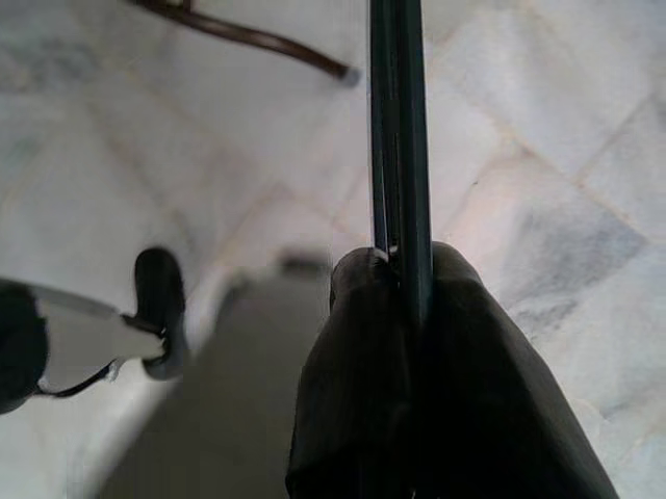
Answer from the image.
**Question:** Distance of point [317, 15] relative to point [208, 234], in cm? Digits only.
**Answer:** 33.6

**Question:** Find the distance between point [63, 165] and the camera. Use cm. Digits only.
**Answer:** 60.2

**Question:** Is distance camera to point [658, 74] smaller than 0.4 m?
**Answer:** no

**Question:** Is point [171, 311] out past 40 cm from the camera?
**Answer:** yes

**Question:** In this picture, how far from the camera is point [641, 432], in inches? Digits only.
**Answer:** 24.6

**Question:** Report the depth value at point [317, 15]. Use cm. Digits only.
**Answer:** 56.3

